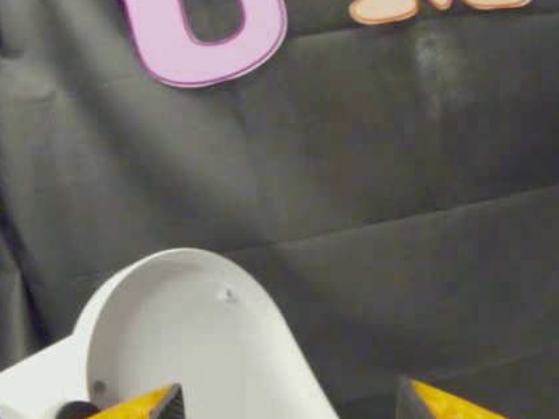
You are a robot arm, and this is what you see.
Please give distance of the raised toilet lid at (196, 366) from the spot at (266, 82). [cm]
about 49.5 cm
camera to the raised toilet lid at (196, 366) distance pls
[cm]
about 43.9 cm
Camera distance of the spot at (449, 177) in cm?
about 68.1 cm
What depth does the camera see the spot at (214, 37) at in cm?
about 66.0 cm
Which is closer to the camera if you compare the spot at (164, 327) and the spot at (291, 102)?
the spot at (164, 327)
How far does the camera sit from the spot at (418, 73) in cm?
about 64.7 cm
